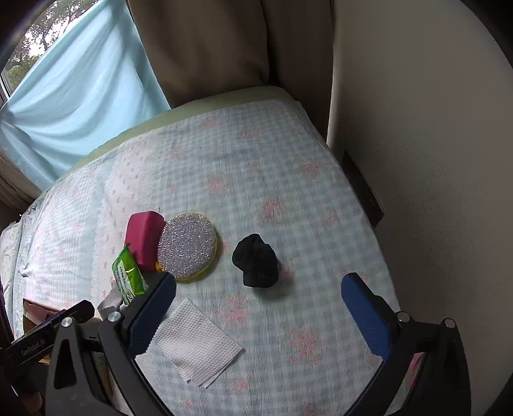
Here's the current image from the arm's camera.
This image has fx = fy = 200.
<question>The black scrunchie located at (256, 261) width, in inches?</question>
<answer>I'd put it at 1.8 inches.</answer>
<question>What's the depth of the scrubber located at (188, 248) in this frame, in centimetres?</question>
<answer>28.0 centimetres, roughly.</answer>
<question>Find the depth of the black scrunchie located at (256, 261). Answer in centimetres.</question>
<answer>Maybe 22.5 centimetres.</answer>
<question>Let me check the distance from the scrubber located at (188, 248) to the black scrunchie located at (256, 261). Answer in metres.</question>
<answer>It's about 0.117 metres.</answer>
